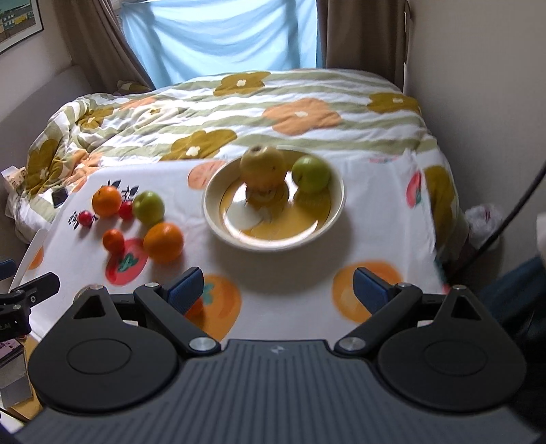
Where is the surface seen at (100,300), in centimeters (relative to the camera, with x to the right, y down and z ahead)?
(-6.2, 3.1, 6.9)

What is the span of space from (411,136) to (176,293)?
83.0 centimetres

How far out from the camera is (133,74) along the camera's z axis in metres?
1.425

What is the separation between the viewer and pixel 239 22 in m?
1.251

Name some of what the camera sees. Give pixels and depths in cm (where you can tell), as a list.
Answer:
- cable (516, 214)
- cream bowl (218, 218): 35.0 cm
- yellow-brown pear (262, 166): 35.4 cm
- green apple (311, 173): 34.6 cm

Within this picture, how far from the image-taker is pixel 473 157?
2.319 feet

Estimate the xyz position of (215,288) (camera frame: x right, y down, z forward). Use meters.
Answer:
(-0.074, 0.095, 0.296)

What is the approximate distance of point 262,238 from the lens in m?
0.332

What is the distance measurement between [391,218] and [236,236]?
220mm

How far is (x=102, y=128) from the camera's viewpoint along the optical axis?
1036mm

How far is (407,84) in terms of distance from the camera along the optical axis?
1.176 meters

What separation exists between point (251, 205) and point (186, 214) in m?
0.105

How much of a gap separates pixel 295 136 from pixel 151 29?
4.610 feet

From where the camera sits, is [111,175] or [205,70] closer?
[111,175]

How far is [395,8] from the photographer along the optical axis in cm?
91.7

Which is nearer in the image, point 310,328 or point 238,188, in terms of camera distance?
point 310,328

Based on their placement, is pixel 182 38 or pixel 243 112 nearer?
pixel 243 112

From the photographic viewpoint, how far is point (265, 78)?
114.3 centimetres
